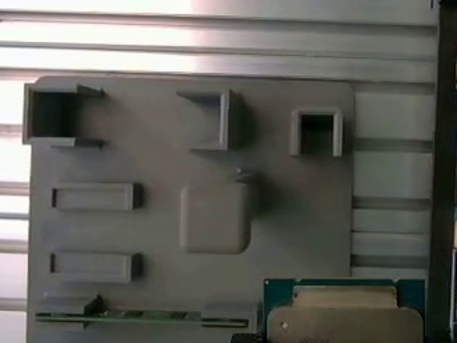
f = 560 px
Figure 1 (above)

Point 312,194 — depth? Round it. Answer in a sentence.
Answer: The distance between the lens and point 312,194 is 37 centimeters.
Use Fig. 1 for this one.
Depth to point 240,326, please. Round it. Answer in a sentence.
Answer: The depth of point 240,326 is 36 centimeters.
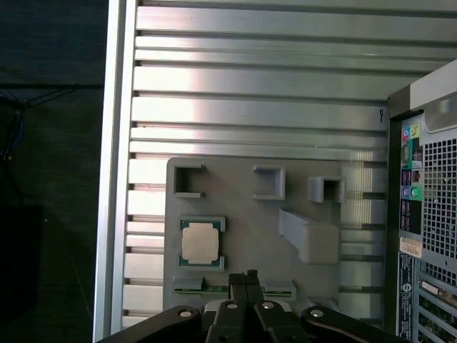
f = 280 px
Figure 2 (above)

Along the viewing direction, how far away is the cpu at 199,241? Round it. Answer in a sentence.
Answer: The image puts the cpu at 199,241 at a depth of 34 centimeters.
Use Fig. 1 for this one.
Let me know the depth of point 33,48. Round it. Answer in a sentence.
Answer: The range from the camera to point 33,48 is 41 centimeters.
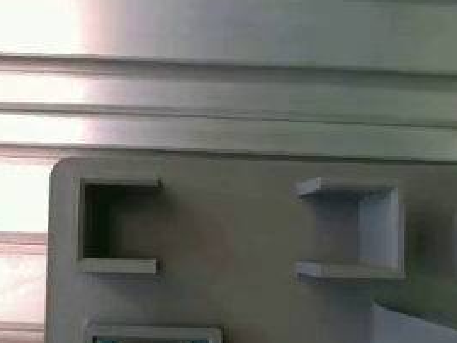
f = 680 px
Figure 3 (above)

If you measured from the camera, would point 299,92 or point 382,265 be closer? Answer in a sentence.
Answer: Checking point 299,92 against point 382,265, the one with less depth is point 382,265.
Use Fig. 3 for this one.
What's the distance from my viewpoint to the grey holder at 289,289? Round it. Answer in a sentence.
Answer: The grey holder at 289,289 is at a depth of 30 centimeters.
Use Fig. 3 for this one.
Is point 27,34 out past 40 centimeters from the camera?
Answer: no
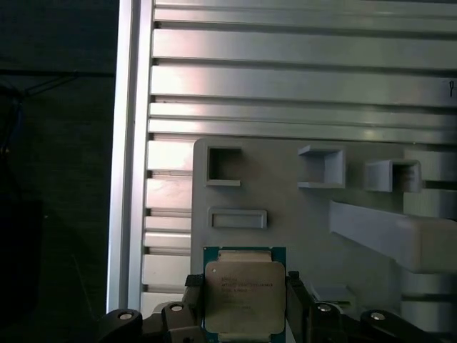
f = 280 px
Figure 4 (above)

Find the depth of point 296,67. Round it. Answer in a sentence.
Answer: Point 296,67 is at a depth of 30 centimeters.
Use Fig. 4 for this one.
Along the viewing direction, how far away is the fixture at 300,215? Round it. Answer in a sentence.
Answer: Relative to the camera, the fixture at 300,215 sits at a depth of 29 centimeters.
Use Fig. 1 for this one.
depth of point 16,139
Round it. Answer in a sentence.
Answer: Point 16,139 sits 41 centimeters from the camera.
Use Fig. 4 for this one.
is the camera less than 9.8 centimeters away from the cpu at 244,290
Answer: no
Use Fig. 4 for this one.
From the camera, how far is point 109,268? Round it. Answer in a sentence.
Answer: Relative to the camera, point 109,268 sits at a depth of 30 centimeters.
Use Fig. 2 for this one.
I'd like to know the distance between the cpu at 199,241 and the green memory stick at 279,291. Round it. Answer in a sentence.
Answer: The cpu at 199,241 and the green memory stick at 279,291 are 11 centimeters apart.
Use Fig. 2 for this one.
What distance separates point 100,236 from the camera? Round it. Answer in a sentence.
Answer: From the lens, point 100,236 is about 36 centimeters away.
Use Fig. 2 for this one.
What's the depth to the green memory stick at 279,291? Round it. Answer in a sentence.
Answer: Measured from the camera, the green memory stick at 279,291 is 33 centimeters away.
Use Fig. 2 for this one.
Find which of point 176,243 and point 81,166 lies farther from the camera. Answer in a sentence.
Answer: Between point 176,243 and point 81,166, the one lying at greater depth is point 81,166.
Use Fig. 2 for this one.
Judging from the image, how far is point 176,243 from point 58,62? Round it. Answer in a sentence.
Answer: Point 176,243 and point 58,62 sit about 127 centimeters from each other.
